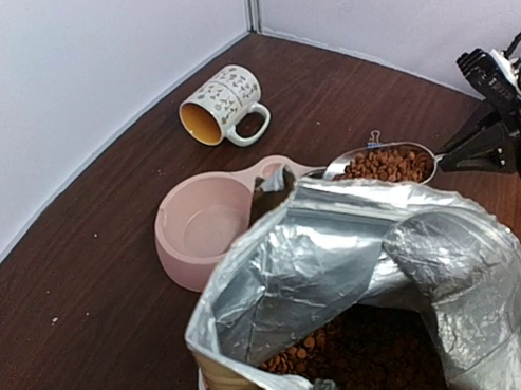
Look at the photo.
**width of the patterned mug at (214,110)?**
13.3 cm

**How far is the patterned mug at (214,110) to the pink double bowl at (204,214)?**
About 15.5 cm.

